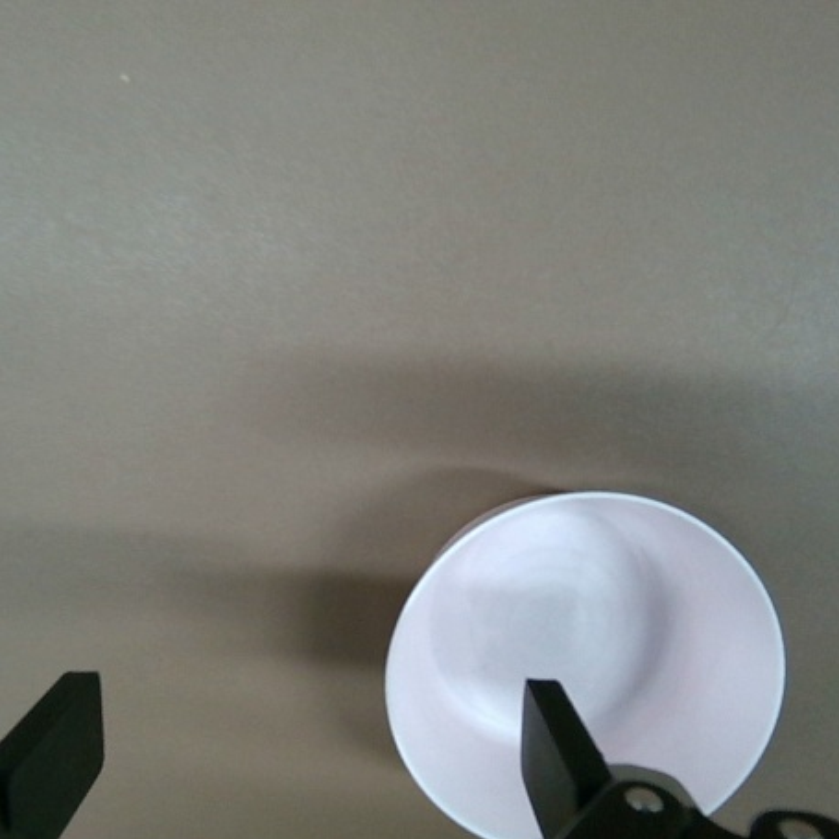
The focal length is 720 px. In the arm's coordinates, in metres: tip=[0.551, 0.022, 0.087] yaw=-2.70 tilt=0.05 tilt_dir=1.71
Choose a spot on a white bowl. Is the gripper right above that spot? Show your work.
White bowl: pixel (607, 594)
Going straight down, the gripper lands at: (332, 590)
Error right in the picture ~ 0.097 m
Error up in the picture ~ -0.003 m
Picture right, in the arm's axes = (cos(yaw), sin(yaw)) = (cos(-2.70), sin(-2.70)) = (-0.904, -0.427)
Picture up, in the arm's axes = (-sin(yaw), cos(yaw)) = (0.427, -0.904)
Move = error right * picture right + error up * picture up = 0.097 * (-0.904, -0.427) + (-0.003) * (0.427, -0.904) = (-0.089, -0.039) m
Target = tip + move = (0.551, 0.022) + (-0.089, -0.039) = (0.462, -0.017) m
Length of the move = sqrt((-0.089)**2 + (-0.039)**2) = 0.097 m
Lined up (within 0.02 m)? 0.097 >= 0.02, so no
